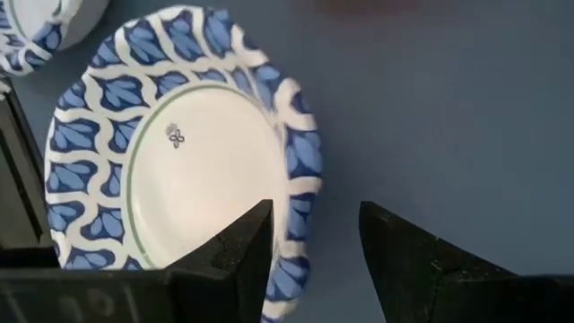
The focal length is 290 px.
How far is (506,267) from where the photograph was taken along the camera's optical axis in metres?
0.125

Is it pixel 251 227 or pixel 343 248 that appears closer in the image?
pixel 251 227

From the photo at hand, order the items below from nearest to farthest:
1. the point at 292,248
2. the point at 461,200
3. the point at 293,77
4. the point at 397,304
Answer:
the point at 397,304 < the point at 292,248 < the point at 461,200 < the point at 293,77

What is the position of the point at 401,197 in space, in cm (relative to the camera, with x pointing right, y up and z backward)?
(5.5, -1.7, -14.2)

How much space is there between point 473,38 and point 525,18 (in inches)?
0.79

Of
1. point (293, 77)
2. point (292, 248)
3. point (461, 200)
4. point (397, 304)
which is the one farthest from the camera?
point (293, 77)

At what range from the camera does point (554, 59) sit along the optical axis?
121 mm

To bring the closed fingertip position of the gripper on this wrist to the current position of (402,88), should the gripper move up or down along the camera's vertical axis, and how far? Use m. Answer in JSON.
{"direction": "up", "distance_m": 0.056}

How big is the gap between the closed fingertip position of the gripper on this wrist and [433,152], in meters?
0.069

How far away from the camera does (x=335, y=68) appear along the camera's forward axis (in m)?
0.161

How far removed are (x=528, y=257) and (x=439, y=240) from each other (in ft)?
0.269

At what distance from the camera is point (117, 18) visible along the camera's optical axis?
9.38 inches

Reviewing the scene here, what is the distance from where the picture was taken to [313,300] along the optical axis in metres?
0.159

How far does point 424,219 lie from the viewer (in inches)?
5.41

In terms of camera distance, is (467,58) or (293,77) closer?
(467,58)

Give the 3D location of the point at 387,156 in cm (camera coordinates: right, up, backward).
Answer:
(4.9, 0.3, -14.6)

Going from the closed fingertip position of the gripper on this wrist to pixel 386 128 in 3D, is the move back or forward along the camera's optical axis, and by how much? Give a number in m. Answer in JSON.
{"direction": "forward", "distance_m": 0.038}

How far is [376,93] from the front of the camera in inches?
5.93

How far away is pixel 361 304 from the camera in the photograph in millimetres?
147

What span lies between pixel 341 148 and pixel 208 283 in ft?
0.398

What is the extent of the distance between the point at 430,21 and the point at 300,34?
0.228ft

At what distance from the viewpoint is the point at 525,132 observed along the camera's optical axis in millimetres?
123

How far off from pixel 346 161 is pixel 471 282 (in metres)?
0.109

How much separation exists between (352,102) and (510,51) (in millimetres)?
72

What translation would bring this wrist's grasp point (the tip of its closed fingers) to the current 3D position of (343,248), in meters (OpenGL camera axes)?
(0.018, -0.027, -0.043)

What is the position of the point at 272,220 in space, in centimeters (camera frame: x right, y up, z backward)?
(-0.5, -1.9, -9.3)

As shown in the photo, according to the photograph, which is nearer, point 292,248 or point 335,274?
point 292,248
